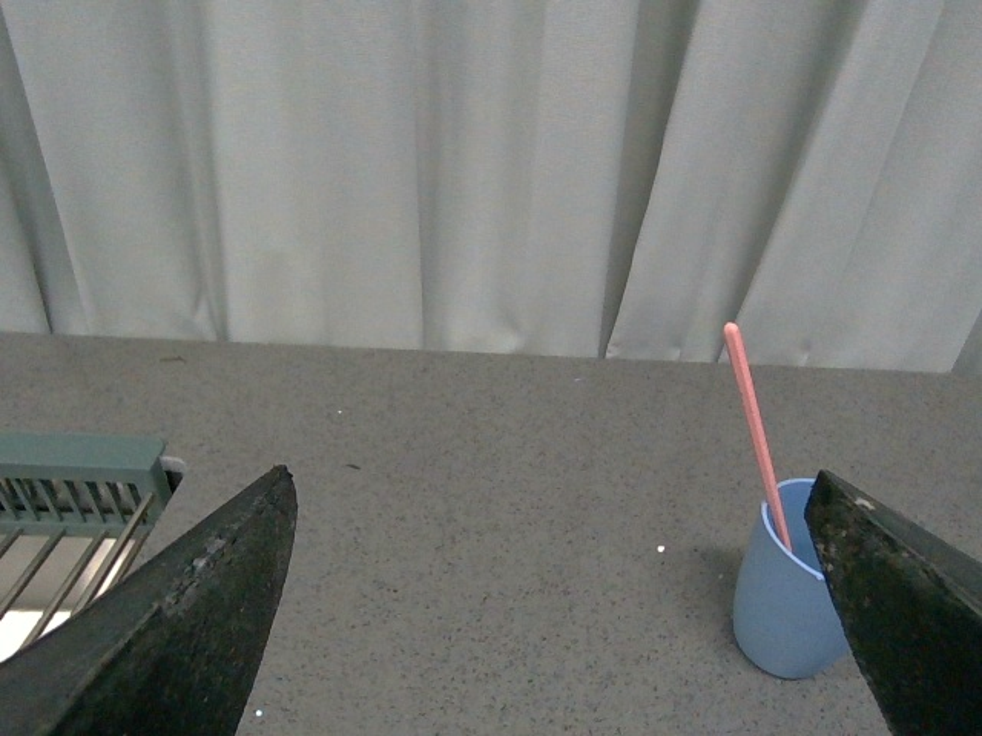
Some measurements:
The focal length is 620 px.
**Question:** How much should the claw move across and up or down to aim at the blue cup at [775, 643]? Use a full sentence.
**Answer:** The gripper is lined up with the blue cup once it moves 15.8 centimetres right and 24.3 centimetres down.

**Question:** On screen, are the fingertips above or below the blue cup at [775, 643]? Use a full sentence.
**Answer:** The fingertips appear above the blue cup at [775, 643] in the image.

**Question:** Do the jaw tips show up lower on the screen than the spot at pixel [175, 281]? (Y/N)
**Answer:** Y.

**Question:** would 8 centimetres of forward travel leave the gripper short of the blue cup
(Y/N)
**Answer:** Y.

